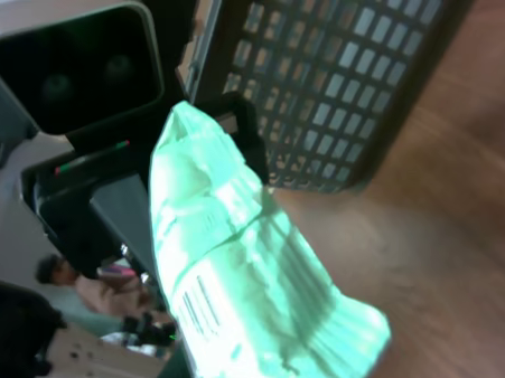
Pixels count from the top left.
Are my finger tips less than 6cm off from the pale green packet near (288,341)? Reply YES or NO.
YES.
